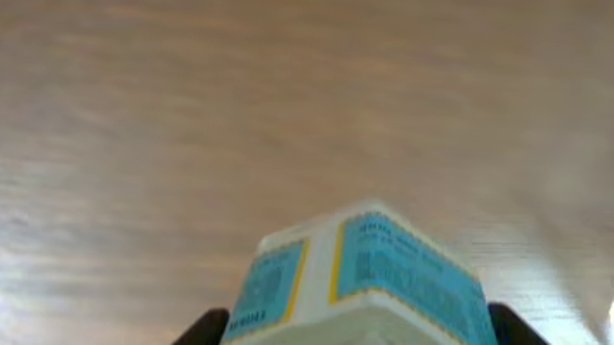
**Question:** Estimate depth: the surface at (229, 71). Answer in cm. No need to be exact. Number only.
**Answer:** 20

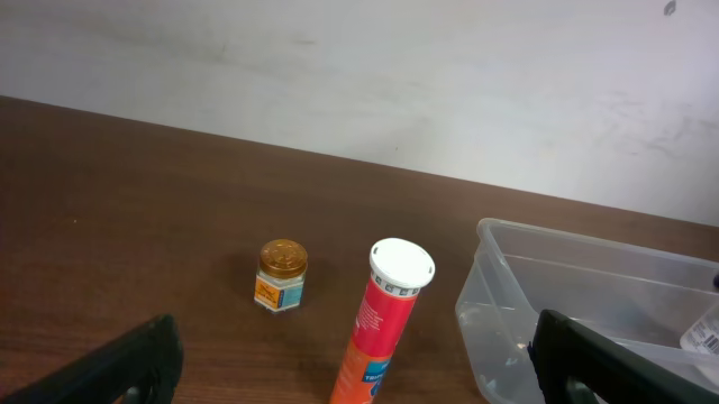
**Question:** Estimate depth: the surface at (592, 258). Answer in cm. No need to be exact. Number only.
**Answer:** 34

